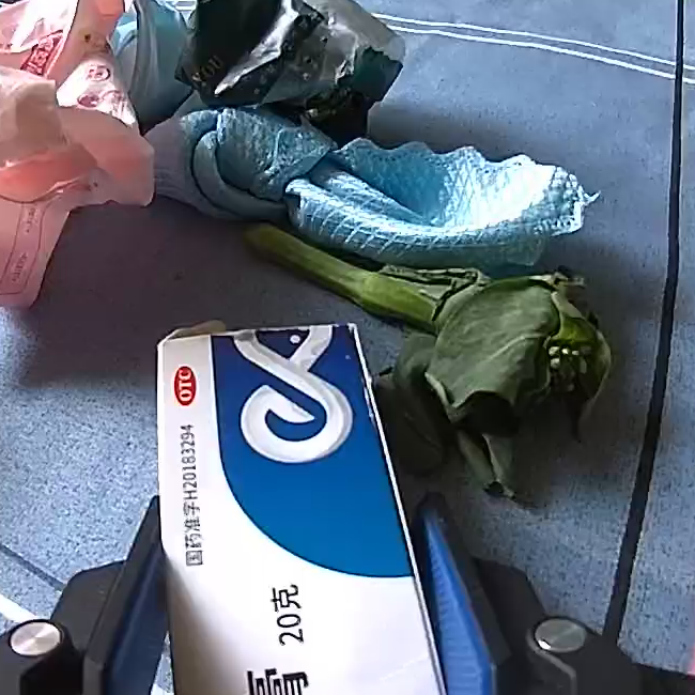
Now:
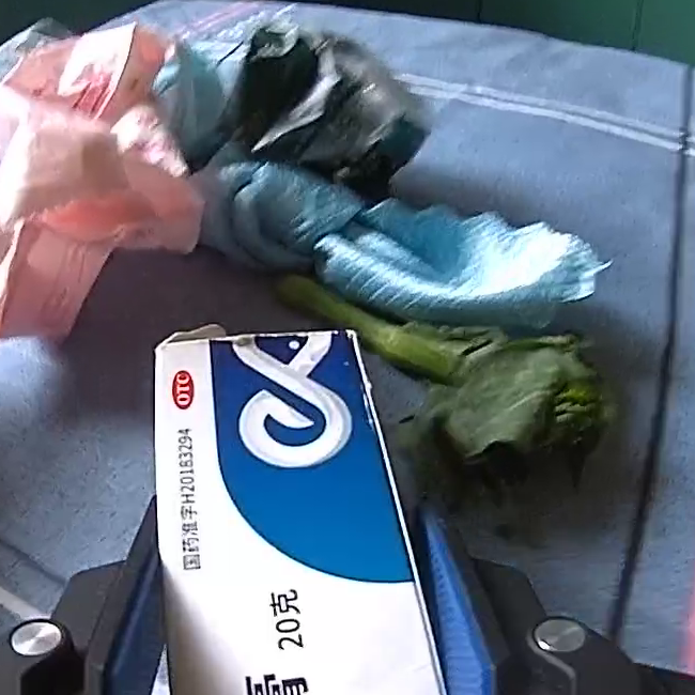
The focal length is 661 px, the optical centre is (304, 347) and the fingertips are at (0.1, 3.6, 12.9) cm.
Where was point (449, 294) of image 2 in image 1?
[426, 233]
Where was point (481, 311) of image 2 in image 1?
[462, 250]
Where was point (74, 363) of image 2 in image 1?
[39, 331]
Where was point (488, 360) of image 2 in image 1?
[469, 303]
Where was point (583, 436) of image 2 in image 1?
[578, 383]
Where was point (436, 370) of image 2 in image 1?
[415, 316]
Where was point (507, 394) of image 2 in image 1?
[491, 338]
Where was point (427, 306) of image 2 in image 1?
[403, 247]
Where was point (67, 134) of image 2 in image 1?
[2, 90]
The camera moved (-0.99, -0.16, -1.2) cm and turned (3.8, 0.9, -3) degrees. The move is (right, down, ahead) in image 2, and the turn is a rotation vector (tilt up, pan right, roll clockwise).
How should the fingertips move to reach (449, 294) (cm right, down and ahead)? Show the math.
In image 1: (426, 233)
Lens distortion: small
With the camera's turn undone = (426, 233) rotated by (-3.8, -0.9, 3) degrees = (419, 284)
Disparity in x = 419 - 449 = -30 px
Pixels from centre = 419 - 304 = 115 px
Depth = (focal length * move right - pixels from centre * move ahead) / disparity = (661 * (-0.99) - 115 * (-1.2)) / (-30) = (-654.39 - (-138)) / (-30) = -516.39 / (-30) = 17.2 cm
Right of the camera = (x - centre x) * depth / focal length = (449 - 304) * 17.2 / 661 = 3.8 cm
Down from the camera = (y - centre y) * depth / focal length = (294 - 347) * 17.2 / 661 = -1.4 cm
Offset = (right, down, depth) - fingertips = (3.8, -1.4, 17.2) - (0.1, 3.6, 12.9) = (3.7, -5.0, 4.3) cm
Would the fingertips close on that exact spot? no
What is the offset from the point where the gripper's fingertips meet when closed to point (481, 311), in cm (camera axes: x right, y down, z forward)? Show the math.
In image 1: (462, 250)
Lens distortion: small
With the camera's turn undone = (462, 250) rotated by (-3.8, -0.9, 3) degrees = (454, 303)
Disparity in x = 454 - 481 = -27 px
Pixels from centre = 454 - 304 = 150 px
Depth = (focal length * move right - pixels from centre * move ahead) / disparity = (661 * (-0.99) - 150 * (-1.2)) / (-27) = (-654.39 - (-180)) / (-27) = -474.39 / (-27) = 17.6 cm
Right of the camera ~ 4.9 cm
Down from the camera ~ -1.0 cm
Offset = (right, down, depth) - fingertips = (4.9, -1.0, 17.6) - (0.1, 3.6, 12.9) = (4.8, -4.6, 4.7) cm
Would the fingertips close on that exact spot? no
